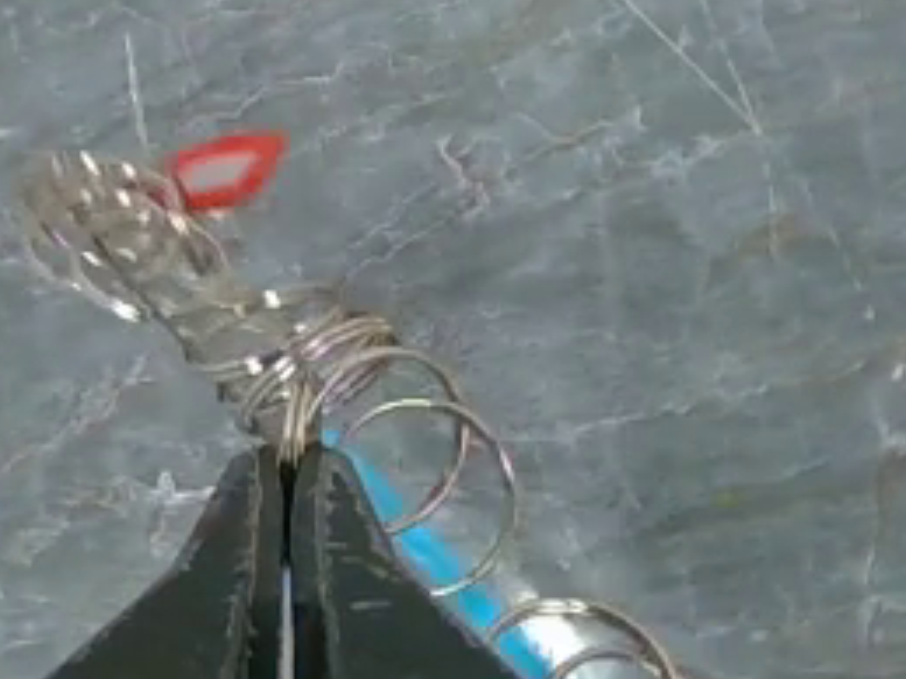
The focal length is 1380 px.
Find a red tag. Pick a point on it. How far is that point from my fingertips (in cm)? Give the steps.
Where the fingertips would meet: at (295, 466), depth ~ 14.9 cm
Red tag: at (225, 169), depth ~ 36.7 cm
Forward = object depth - fingertip depth = 36.7 - 14.9 = 21.8 cm
Right of the fingertips ~ -2.1 cm
Down from the fingertips ~ -5.2 cm
Total distance = sqrt(forward**2 + right**2 + down**2) = sqrt(21.8**2 + (-2.1)**2 + (-5.2)**2) = 22.5 cm
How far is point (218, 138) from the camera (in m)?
0.370
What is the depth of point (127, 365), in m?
0.364
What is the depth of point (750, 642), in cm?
30.5
